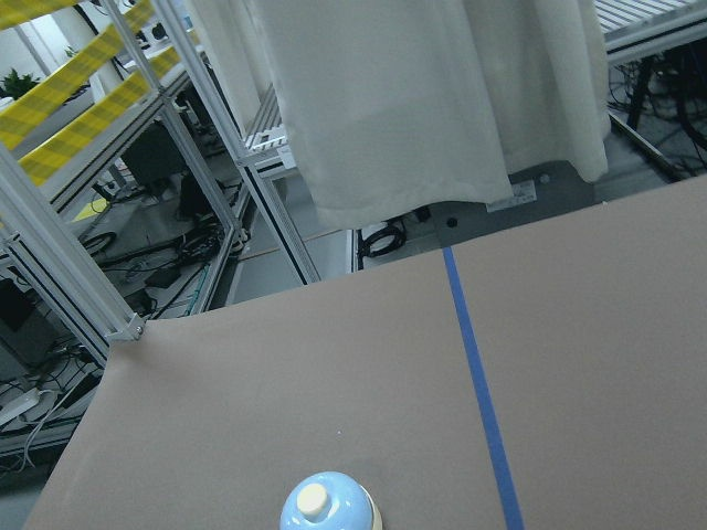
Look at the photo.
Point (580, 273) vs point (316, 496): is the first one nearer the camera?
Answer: No.
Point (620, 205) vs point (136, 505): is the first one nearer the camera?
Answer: No.
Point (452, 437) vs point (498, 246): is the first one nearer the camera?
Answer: Yes.
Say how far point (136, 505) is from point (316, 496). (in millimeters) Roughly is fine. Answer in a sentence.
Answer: Point (136, 505) and point (316, 496) sit about 196 millimeters from each other.
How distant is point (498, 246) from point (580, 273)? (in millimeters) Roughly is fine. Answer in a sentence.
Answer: distance from point (580, 273) to point (498, 246) is roughly 93 millimeters
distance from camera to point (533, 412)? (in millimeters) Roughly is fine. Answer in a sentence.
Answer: The picture puts point (533, 412) at a depth of 369 millimeters.
